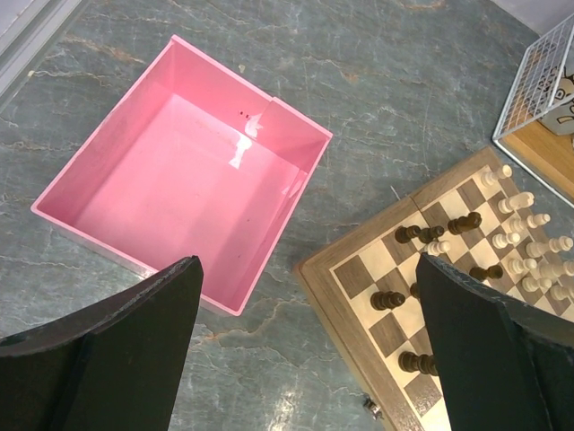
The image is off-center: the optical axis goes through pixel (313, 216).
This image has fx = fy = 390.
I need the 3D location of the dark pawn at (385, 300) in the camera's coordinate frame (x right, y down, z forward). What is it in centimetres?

(6.1, 7.2, 33.2)

